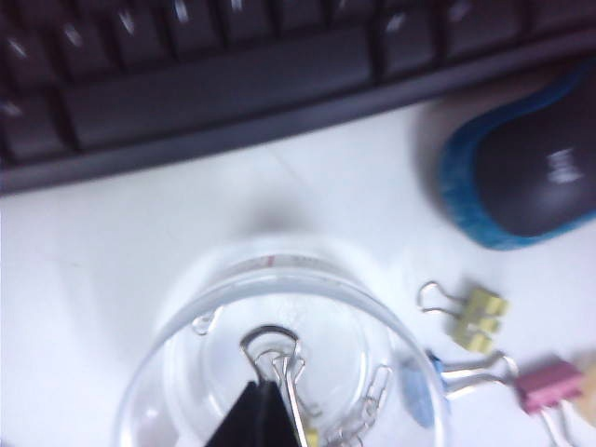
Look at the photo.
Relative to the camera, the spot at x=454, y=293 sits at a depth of 7 inches.
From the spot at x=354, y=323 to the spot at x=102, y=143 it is 5 inches.
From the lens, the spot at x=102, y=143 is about 6 inches away.
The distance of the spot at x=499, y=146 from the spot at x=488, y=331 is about 3 inches.
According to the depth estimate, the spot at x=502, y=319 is 7 inches from the camera.
